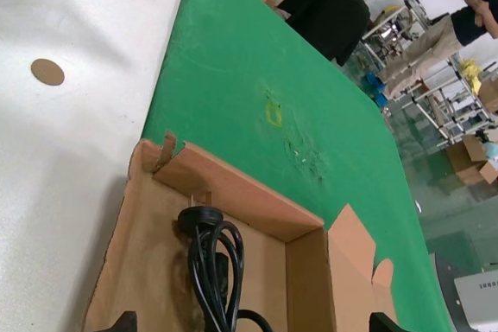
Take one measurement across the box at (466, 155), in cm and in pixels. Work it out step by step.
Real size: about 61.9 cm
Edge pixels: (458, 142), (482, 180)
Size in pixels = sqrt((482 - 458)^2 + (180 - 142)^2) = 45 px
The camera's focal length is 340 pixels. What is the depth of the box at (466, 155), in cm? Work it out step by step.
Distance = focal length * real size / size in pixels = 340 * 61.9 / 45 = 467.7 cm
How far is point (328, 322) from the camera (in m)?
0.30
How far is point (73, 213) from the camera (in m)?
0.24
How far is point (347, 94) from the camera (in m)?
0.73
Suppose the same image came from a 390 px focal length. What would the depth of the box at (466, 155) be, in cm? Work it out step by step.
Distance = focal length * real size / size in pixels = 390 * 61.9 / 45 = 536.5 cm
